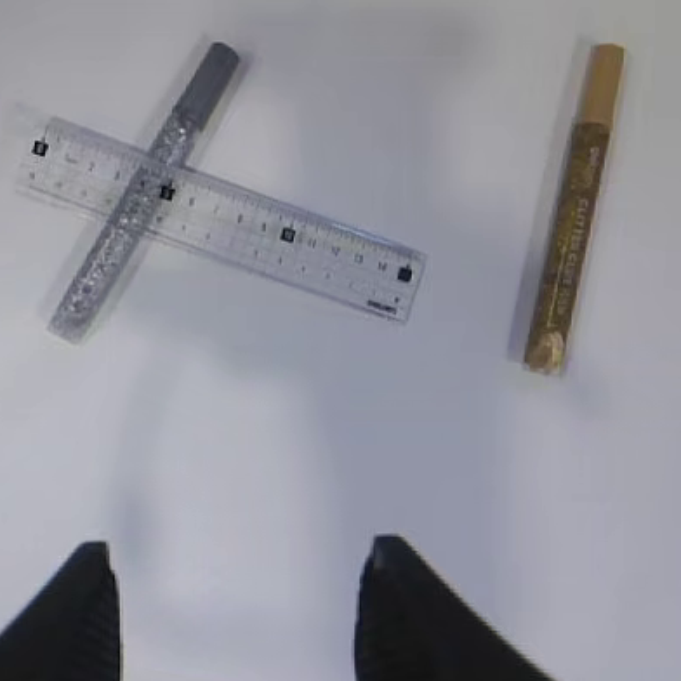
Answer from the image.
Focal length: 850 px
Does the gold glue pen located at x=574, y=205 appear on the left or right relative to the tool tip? right
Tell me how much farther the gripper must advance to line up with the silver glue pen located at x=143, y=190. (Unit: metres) 0.241 m
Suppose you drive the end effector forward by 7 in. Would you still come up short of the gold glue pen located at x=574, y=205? yes
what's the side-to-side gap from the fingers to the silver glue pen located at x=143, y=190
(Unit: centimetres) 3.1 cm to the left
